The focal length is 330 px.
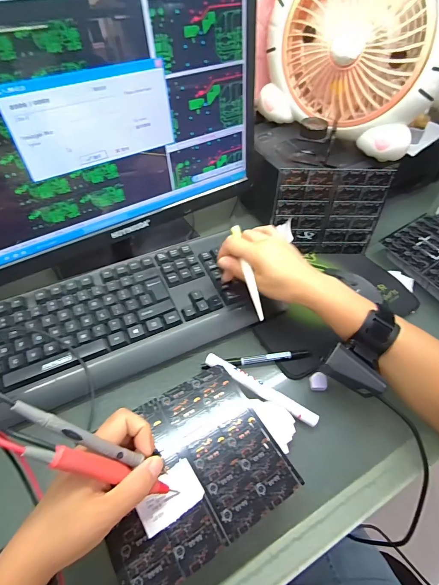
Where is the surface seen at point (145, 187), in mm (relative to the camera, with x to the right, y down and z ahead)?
(-134, -190, 592)

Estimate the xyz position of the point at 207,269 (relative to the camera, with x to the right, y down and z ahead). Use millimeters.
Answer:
(-18, -33, 473)

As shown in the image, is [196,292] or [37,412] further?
[196,292]

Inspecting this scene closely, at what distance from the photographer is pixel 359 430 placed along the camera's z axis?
1.242ft

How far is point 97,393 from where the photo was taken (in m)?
0.378

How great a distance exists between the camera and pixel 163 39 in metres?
0.355

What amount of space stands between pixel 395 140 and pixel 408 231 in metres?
0.163

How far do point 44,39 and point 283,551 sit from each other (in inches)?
20.82

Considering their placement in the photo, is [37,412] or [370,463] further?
[370,463]

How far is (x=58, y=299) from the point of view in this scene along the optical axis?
42.1cm

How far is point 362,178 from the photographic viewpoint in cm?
47.3

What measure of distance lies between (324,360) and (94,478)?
0.248 metres

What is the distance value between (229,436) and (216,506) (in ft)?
0.200

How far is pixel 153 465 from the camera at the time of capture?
26.5 cm

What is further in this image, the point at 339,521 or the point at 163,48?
the point at 163,48

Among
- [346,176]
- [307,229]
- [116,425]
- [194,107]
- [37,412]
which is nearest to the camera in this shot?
[37,412]

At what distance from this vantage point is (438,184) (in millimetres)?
746

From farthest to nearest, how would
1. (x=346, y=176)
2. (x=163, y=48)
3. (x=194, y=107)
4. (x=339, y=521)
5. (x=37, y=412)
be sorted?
(x=346, y=176) → (x=194, y=107) → (x=163, y=48) → (x=339, y=521) → (x=37, y=412)

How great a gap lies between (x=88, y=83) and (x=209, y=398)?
35.8 cm

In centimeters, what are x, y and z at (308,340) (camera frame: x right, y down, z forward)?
(12.0, 6.4, 43.9)

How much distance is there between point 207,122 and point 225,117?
0.028 m

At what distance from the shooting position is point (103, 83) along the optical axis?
1.143ft

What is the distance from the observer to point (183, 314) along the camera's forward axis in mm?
432
